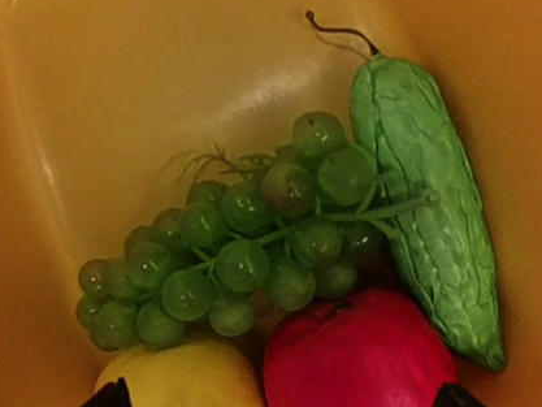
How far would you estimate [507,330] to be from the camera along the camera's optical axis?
5.83 inches

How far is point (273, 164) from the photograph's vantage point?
15.3 centimetres

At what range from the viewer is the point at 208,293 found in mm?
154

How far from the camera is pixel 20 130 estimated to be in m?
0.19

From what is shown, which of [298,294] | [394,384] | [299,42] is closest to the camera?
[394,384]

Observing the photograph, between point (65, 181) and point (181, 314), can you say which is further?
point (65, 181)

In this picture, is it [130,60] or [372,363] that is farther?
[130,60]

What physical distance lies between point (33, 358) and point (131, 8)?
0.541ft

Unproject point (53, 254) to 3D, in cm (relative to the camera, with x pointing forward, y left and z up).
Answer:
(19.8, 10.6, -2.5)

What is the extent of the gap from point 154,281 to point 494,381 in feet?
0.45

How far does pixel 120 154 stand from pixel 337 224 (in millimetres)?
104

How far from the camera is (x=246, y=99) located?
0.19m

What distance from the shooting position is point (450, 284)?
0.15 m

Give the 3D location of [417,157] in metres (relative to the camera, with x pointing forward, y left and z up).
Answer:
(0.146, -0.050, 0.015)

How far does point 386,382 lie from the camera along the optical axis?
0.13 m

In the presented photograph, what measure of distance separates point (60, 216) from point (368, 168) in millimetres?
145

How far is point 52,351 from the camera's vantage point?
182mm

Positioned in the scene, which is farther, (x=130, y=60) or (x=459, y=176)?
(x=130, y=60)

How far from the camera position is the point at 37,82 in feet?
0.63

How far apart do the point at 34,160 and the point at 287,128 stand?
124 millimetres

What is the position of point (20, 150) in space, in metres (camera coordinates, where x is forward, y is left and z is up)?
(0.194, 0.124, 0.025)

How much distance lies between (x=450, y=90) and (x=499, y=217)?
0.156 ft

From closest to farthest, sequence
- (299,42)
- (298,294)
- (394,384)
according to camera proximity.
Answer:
(394,384)
(298,294)
(299,42)
